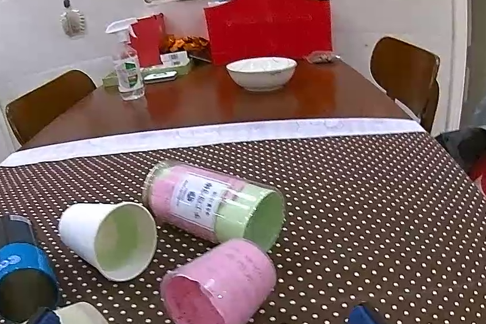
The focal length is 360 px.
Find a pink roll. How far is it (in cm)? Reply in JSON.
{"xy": [216, 293], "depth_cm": 23.3}
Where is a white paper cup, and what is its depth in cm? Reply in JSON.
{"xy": [114, 235], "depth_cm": 34.2}
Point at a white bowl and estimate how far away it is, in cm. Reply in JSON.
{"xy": [270, 72], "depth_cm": 74.6}
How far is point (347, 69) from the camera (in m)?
0.910
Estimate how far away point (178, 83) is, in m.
0.972
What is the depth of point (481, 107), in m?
0.579
